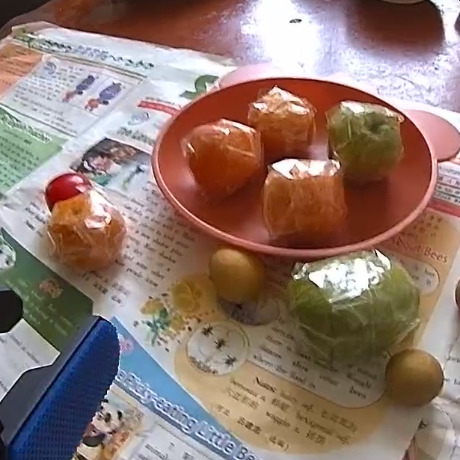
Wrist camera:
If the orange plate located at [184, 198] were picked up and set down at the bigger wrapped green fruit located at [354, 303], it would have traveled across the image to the right.
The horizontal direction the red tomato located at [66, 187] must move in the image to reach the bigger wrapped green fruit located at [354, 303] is right.
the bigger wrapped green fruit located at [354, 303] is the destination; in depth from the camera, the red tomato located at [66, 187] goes closer
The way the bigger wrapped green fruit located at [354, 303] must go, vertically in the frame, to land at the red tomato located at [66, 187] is up.
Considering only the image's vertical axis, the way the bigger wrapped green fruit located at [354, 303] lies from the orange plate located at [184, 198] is down.
